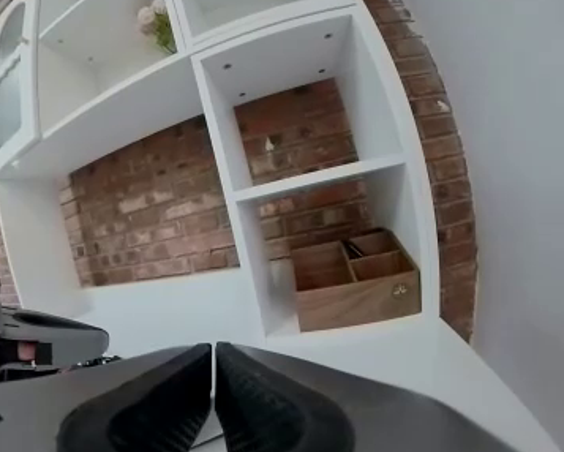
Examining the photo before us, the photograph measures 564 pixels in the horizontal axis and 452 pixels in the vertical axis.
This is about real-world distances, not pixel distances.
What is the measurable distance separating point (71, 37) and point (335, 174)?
0.775m

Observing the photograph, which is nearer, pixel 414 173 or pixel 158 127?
pixel 414 173

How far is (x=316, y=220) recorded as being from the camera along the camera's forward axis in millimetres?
664

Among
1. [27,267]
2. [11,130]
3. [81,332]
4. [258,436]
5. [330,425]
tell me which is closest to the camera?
[330,425]

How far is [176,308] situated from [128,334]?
15.7cm

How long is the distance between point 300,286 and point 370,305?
143 millimetres

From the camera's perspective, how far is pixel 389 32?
60.0 cm

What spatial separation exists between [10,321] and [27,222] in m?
0.695

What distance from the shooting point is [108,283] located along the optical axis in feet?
2.369

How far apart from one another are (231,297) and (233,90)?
512mm

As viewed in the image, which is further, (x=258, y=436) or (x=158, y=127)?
(x=158, y=127)

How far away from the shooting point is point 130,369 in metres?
0.066

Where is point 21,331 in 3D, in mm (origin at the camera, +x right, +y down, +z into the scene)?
(-181, 80, 97)

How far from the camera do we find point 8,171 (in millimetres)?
380

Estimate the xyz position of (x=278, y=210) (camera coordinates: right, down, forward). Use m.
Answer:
(-0.008, -0.041, 0.666)

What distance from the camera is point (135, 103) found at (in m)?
0.401

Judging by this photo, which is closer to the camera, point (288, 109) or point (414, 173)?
point (414, 173)

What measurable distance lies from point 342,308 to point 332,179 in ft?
0.644

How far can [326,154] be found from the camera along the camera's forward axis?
25.46 inches

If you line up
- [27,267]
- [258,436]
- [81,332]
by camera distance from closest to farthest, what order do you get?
[258,436] < [81,332] < [27,267]

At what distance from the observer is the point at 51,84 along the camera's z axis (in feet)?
1.232

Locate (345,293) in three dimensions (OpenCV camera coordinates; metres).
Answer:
(0.099, 0.101, 0.369)

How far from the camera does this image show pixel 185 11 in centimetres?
32.2
